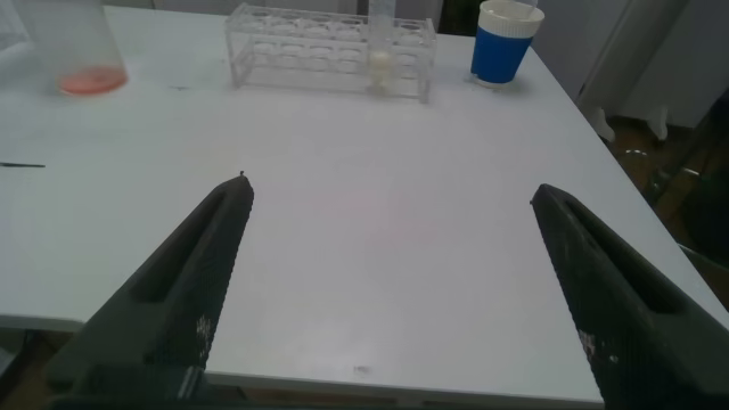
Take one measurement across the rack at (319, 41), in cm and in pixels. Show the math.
Actual size ≈ 24.2 cm
Edges: (227, 43), (433, 61)
Size in pixels = sqrt((433 - 227)^2 + (61 - 43)^2) = 207 px
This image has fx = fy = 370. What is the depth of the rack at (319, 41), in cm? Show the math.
Distance = focal length * actual size / size in pixels = 370 * 24.2 / 207 = 43.3 cm
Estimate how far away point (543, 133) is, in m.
0.416
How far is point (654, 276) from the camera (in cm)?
7.7
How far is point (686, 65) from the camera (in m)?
1.576
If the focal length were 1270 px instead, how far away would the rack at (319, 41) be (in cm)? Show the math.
Distance = focal length * actual size / size in pixels = 1270 * 24.2 / 207 = 148.5 cm
